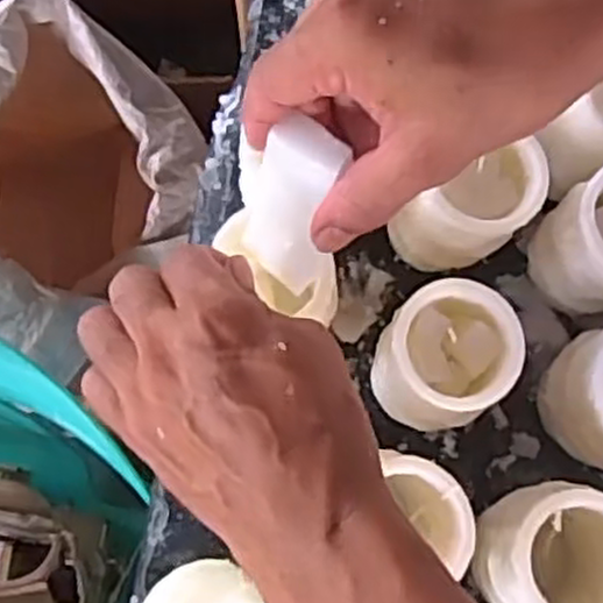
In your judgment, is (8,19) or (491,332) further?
(8,19)

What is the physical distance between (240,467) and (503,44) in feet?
0.554

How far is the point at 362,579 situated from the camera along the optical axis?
294mm

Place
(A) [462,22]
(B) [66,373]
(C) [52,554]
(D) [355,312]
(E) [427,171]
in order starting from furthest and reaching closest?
(B) [66,373] > (C) [52,554] > (D) [355,312] > (E) [427,171] > (A) [462,22]

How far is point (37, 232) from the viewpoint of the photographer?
1.001 metres

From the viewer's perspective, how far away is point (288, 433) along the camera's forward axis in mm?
309

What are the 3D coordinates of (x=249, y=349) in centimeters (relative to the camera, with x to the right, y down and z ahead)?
(-1.8, 1.7, 31.3)

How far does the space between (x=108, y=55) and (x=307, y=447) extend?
525 mm

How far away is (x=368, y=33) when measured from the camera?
27.8 cm

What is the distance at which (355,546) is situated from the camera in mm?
297

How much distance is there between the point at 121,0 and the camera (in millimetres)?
1152

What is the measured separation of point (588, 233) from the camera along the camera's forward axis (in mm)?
411

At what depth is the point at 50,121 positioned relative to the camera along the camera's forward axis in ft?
3.069

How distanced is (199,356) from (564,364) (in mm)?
224

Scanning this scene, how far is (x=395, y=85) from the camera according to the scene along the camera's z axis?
28.6 cm

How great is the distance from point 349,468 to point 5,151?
29.90 inches

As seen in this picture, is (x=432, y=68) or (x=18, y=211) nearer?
(x=432, y=68)

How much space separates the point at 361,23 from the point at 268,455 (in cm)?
14.9

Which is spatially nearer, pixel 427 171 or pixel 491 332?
pixel 427 171

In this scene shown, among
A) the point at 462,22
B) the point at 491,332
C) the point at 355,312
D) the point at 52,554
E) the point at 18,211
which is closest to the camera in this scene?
the point at 462,22

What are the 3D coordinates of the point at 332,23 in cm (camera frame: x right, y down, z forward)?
(1.0, -9.1, 28.1)

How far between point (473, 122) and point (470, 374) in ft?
0.518

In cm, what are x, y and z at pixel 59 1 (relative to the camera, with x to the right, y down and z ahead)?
(-20.6, -25.5, 72.4)
